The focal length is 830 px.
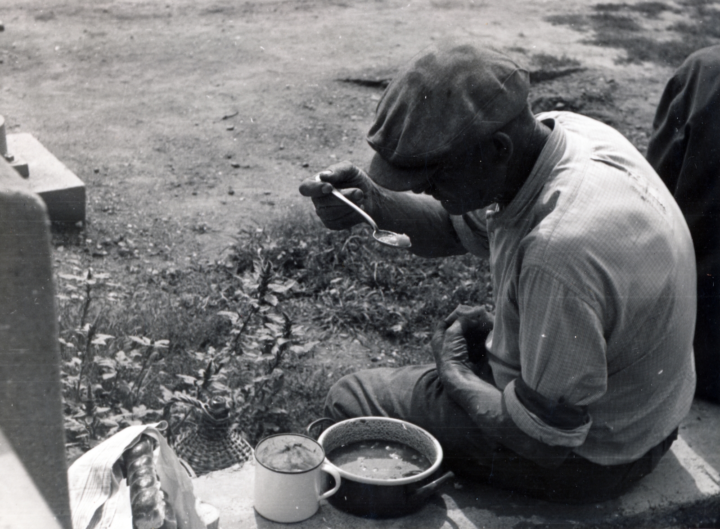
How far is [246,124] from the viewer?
19.9 ft

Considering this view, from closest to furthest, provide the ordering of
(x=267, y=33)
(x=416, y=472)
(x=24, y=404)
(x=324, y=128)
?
(x=24, y=404) → (x=416, y=472) → (x=324, y=128) → (x=267, y=33)

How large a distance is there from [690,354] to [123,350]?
2197 millimetres

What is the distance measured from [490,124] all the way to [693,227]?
1.40 m

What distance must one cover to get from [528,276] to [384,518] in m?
0.88

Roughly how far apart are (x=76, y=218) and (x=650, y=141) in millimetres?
3089

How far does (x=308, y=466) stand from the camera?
2.37 m

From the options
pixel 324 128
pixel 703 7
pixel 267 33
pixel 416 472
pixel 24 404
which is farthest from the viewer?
pixel 703 7

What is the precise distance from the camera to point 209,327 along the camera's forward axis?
3.85 m

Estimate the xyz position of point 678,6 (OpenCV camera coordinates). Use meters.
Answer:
(3.63, -2.94, 9.48)

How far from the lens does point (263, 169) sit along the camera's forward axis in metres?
5.58

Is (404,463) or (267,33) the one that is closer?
(404,463)

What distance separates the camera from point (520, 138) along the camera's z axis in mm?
2291

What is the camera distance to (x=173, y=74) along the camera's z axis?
21.8 feet

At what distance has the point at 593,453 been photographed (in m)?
2.49

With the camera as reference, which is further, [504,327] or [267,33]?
[267,33]

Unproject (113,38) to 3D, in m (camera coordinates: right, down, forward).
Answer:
(-2.08, -1.91, 7.04)

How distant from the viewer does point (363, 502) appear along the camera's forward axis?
2.47m

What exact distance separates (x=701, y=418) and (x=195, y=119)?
416 centimetres

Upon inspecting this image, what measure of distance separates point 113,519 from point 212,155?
4.06m

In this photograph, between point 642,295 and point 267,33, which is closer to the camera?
point 642,295

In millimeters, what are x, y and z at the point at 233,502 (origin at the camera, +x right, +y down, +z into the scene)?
(-389, 730, 2561)

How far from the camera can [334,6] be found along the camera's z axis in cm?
803
